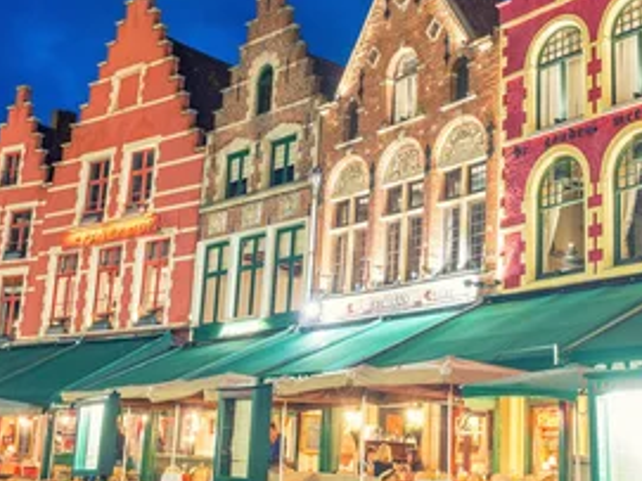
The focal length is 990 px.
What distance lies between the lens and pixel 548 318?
47.4 ft

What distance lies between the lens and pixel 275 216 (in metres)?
22.5

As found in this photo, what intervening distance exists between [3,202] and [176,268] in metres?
8.85

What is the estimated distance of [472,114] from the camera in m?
18.4

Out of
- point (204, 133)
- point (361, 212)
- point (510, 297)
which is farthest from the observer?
point (204, 133)

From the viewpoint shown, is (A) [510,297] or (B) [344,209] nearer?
(A) [510,297]

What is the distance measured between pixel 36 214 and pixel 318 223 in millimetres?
11463

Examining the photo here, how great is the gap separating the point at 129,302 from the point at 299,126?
6.77 m

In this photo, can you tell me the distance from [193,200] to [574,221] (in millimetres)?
11213

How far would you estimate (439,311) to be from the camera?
703 inches

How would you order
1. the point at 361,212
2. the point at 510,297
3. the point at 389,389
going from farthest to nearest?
the point at 361,212
the point at 510,297
the point at 389,389

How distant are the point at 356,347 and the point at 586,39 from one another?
6560 mm

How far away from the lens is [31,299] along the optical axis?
28309 millimetres

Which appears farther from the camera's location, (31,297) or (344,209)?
(31,297)

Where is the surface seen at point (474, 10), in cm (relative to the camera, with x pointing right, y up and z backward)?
(333, 496, -2115)

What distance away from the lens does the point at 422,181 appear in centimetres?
1926

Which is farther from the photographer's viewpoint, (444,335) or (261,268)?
(261,268)

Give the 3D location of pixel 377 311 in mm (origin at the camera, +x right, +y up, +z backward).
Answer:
(1108, -1378, -19135)

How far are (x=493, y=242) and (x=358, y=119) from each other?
16.3 feet

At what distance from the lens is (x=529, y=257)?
658 inches

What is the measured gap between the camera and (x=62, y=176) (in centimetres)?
2870

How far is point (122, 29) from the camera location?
28460 millimetres

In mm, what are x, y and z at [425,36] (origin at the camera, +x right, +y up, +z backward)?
(2105, 4106, -19797)
